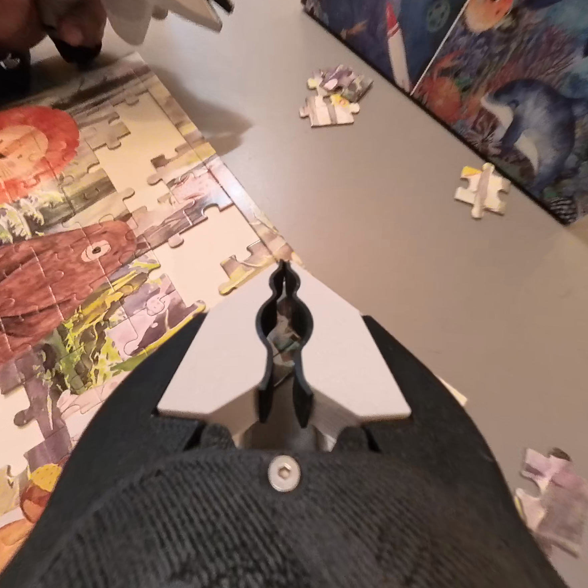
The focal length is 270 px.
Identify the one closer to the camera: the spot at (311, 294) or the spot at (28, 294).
the spot at (311, 294)
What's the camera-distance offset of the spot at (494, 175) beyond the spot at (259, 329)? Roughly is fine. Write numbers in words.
eleven centimetres
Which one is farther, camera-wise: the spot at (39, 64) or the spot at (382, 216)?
the spot at (39, 64)
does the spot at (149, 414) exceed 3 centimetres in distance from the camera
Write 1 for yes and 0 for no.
1
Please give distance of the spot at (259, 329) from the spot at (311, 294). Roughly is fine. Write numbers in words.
three centimetres
